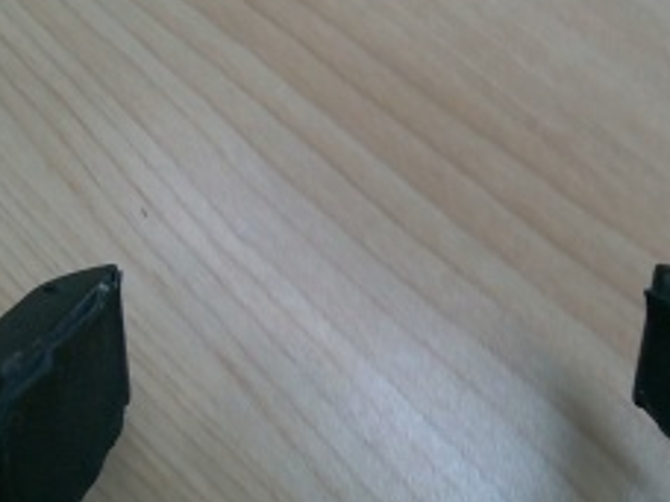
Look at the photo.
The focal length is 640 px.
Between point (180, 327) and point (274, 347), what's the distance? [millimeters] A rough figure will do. It's about 19 millimetres.
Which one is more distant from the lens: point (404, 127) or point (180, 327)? Point (404, 127) is deeper.
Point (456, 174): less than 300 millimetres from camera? yep
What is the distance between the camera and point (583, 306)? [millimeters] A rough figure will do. Its depth is about 124 millimetres.
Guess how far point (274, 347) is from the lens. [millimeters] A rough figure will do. Estimated at 121 millimetres.
